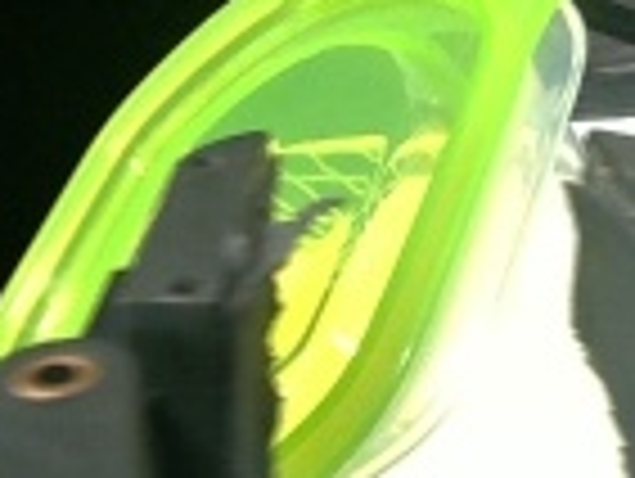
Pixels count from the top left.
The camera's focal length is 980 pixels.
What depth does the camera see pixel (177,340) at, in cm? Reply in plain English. Pixel (177,340) lies at roughly 8 cm from the camera.
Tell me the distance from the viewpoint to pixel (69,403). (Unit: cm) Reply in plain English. Looking through the camera, pixel (69,403) is about 7 cm away.
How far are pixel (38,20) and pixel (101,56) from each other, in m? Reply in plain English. The direct distance between pixel (38,20) and pixel (101,56) works out to 0.09 m.
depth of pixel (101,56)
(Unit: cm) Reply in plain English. Pixel (101,56) sits 125 cm from the camera.
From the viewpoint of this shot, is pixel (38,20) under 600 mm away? No
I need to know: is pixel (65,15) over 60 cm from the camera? Yes
